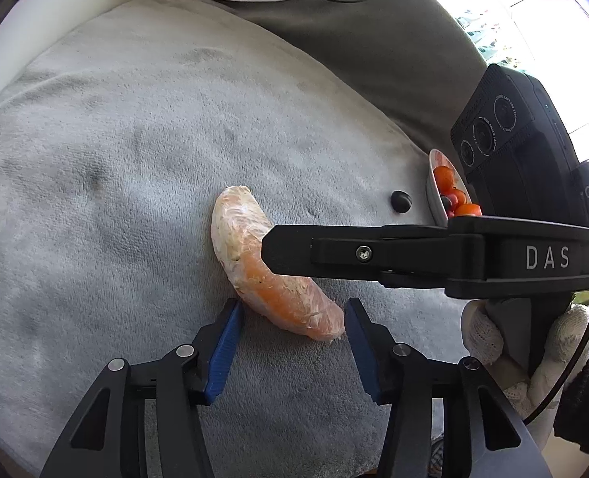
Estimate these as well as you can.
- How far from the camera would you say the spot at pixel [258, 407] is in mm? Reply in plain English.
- From the viewpoint of this photo, the spot at pixel [258, 407] is 104 mm away.
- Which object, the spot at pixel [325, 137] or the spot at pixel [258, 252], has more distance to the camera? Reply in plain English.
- Measured from the camera, the farther of the spot at pixel [325, 137] and the spot at pixel [258, 252] is the spot at pixel [325, 137].
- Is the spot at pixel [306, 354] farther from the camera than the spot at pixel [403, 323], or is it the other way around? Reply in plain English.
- In terms of distance to the camera, between the spot at pixel [306, 354] and the spot at pixel [403, 323] the larger belongs to the spot at pixel [403, 323].
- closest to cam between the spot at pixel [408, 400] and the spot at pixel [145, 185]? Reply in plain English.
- Between the spot at pixel [408, 400] and the spot at pixel [145, 185], the one closer to the camera is the spot at pixel [408, 400].
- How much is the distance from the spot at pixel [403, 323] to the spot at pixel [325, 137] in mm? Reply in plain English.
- The real-world distance between the spot at pixel [403, 323] and the spot at pixel [325, 137] is approximately 178 mm.
